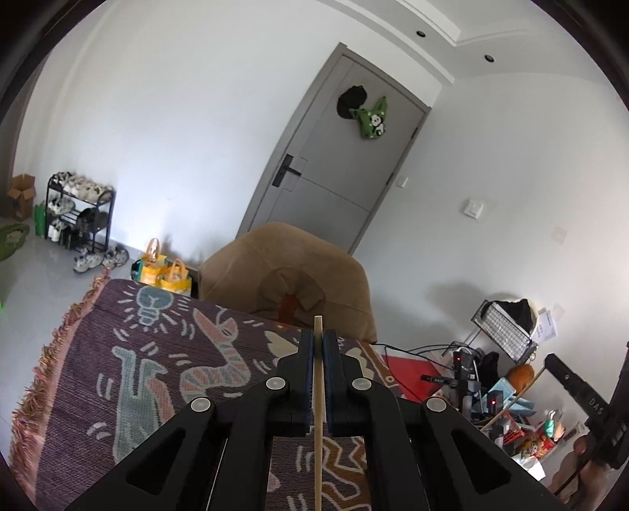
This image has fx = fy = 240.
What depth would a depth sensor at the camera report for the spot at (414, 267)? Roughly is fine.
Approximately 1.3 m.
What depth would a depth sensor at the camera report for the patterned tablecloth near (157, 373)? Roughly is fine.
Approximately 0.3 m.
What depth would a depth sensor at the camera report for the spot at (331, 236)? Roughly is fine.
Approximately 1.8 m.
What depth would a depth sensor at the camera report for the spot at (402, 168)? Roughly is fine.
Approximately 1.6 m.
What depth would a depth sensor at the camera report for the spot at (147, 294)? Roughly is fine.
Approximately 0.4 m.
